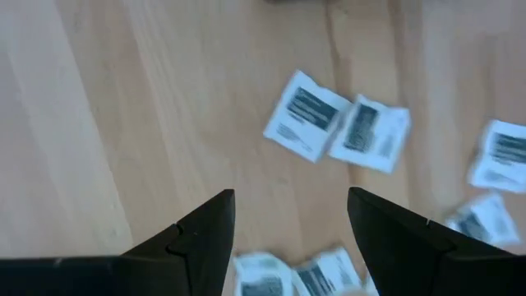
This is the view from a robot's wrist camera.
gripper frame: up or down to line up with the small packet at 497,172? down
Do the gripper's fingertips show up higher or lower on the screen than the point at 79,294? higher
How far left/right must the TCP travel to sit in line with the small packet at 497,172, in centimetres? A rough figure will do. right 18
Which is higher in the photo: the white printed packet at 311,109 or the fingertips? the white printed packet at 311,109
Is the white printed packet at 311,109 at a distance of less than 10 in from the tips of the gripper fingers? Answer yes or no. yes
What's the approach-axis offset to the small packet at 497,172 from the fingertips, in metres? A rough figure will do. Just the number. 0.10
